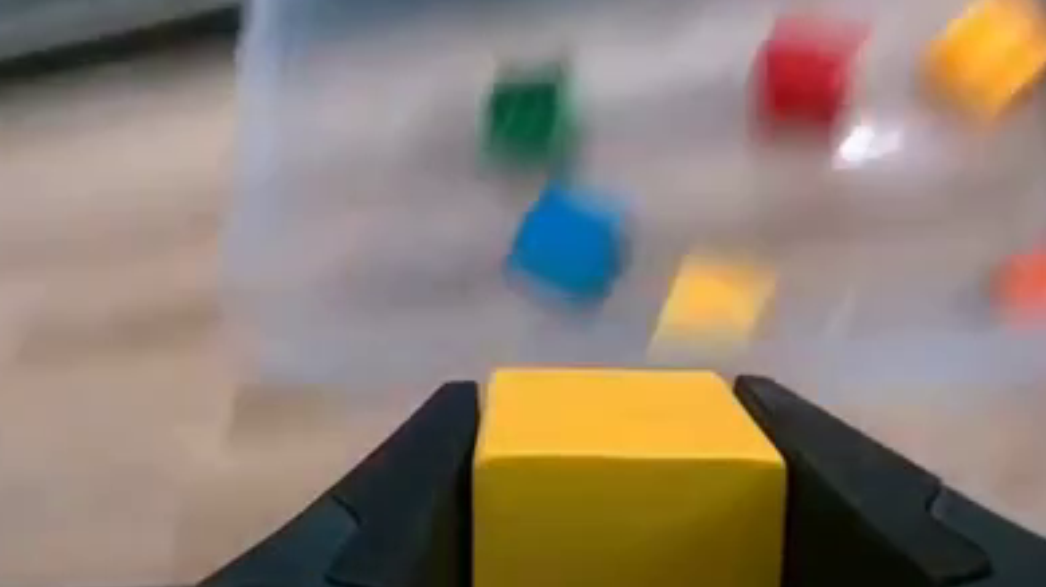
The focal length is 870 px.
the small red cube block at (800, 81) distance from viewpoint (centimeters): 30.8
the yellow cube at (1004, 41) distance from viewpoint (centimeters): 30.9
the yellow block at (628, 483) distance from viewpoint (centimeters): 8.2
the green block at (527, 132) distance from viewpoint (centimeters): 34.1
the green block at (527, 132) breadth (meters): 0.034
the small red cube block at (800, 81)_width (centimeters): 3.3
